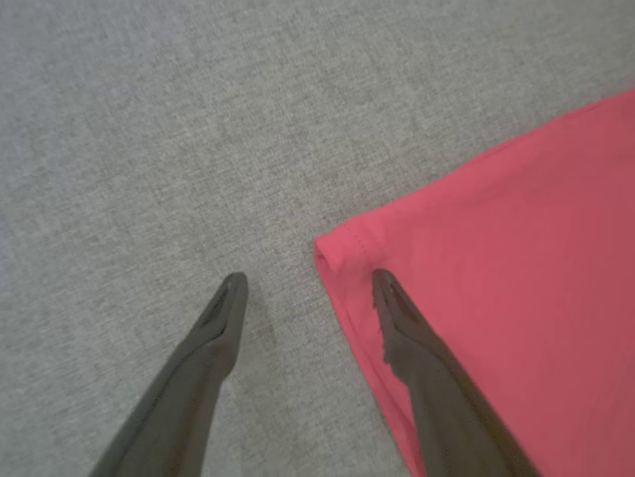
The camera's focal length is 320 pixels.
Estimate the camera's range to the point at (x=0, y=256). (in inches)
3.7 in

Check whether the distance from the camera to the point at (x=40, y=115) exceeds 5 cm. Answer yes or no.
Yes

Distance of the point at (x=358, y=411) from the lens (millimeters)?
112 mm

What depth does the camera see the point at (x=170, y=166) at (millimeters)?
105 mm

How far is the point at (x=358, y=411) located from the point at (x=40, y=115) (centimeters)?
14.6 cm

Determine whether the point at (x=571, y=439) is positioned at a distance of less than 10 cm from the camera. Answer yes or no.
No

